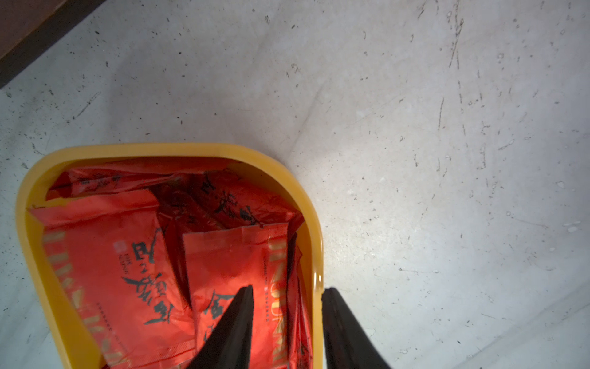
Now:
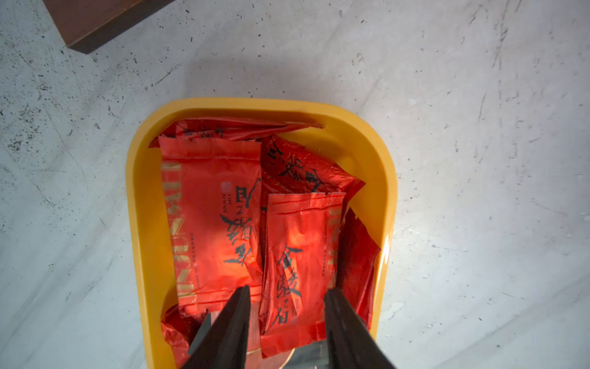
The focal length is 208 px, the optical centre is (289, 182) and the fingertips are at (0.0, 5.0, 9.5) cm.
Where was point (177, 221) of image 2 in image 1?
[76, 294]
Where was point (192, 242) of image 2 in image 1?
[102, 311]
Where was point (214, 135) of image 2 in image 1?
[110, 183]
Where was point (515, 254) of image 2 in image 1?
[492, 273]
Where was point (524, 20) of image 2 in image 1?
[482, 9]
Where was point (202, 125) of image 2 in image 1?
[96, 173]
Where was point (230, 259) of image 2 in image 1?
[151, 319]
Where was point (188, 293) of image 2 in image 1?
[119, 360]
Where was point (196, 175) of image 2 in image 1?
[83, 240]
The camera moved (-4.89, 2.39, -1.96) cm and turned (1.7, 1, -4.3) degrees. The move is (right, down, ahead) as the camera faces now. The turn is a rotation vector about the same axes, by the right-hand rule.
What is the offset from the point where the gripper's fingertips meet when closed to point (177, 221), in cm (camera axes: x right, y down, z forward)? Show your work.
Match in image 1: (76, 294)
Lens distortion: small
Corrected for the turn = (76, 294) rotated by (-1.7, -1, 4.3) degrees = (57, 287)
Parallax in x = 57 - 177 = -120 px
Pixels from centre = 57 - 289 = -232 px
Depth = (focal length × move right - pixels from centre × move ahead) / parallax = (208 × (-4.89) - (-232) × (-1.96)) / (-120) = (-1017.12 - 454.72) / (-120) = -1471.84 / (-120) = 12.3 cm
Right of the camera = (x - centre x) × depth / focal length = (177 - 289) × 12.3 / 208 = -6.6 cm
Down from the camera = (y - centre y) × depth / focal length = (221 - 182) × 12.3 / 208 = 2.3 cm
From the fingertips = (right, down, depth) - fingertips = (-6.6, 2.3, 12.3) - (0.0, 5.0, 9.5) = (-6.6, -2.7, 2.8) cm
Is that point where the fingertips would close? no
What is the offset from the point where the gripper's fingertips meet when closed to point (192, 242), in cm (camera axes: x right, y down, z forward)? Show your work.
Match in image 1: (102, 311)
Lens distortion: small
Corrected for the turn = (102, 311) rotated by (-1.7, -1, 4.3) degrees = (82, 307)
Parallax in x = 82 - 192 = -110 px
Pixels from centre = 82 - 289 = -207 px
Depth = (focal length × move right - pixels from centre × move ahead) / parallax = (208 × (-4.89) - (-207) × (-1.96)) / (-110) = (-1017.12 - 405.72) / (-110) = -1422.84 / (-110) = 12.9 cm
Right of the camera ≈ -6.1 cm
Down from the camera ≈ 3.5 cm
From the fingertips = (right, down, depth) - fingertips = (-6.1, 3.5, 12.9) - (0.0, 5.0, 9.5) = (-6.1, -1.5, 3.4) cm
Is that point where the fingertips would close? no
